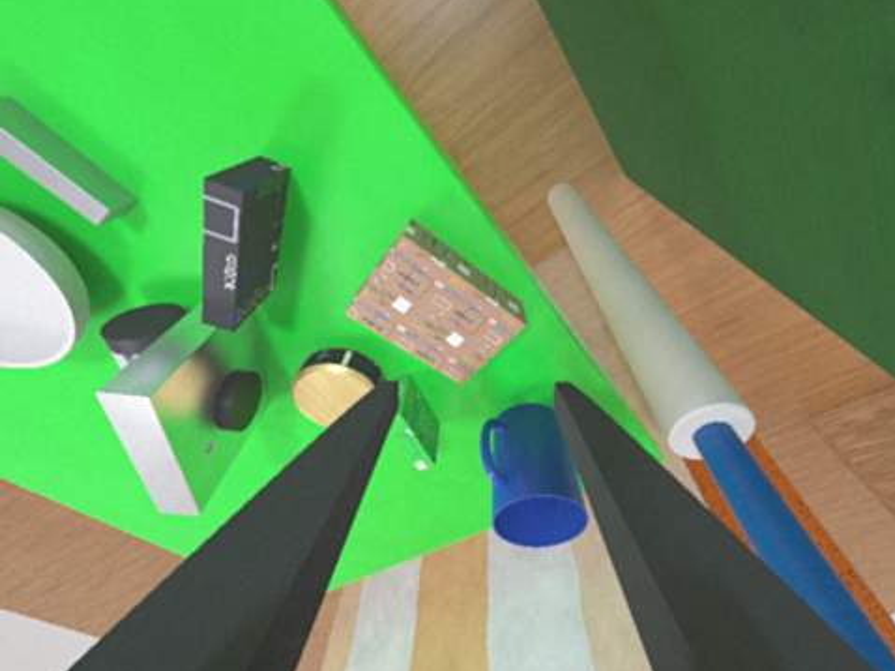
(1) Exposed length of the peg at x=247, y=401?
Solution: roughly 0.013 m
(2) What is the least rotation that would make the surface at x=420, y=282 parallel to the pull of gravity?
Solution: roughly 90 degrees
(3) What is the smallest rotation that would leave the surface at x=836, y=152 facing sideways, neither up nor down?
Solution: roughly 0 degrees
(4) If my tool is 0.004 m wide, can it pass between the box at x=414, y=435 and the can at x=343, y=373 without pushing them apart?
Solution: yes
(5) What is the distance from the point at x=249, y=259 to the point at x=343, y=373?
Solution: roughly 0.128 m
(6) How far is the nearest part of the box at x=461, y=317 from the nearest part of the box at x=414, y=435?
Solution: roughly 0.051 m
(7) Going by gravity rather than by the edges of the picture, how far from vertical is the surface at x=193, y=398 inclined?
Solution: roughly 0 degrees
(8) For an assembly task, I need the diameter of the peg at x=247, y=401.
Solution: roughly 0.053 m
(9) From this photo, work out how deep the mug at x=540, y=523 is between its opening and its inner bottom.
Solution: roughly 0.107 m
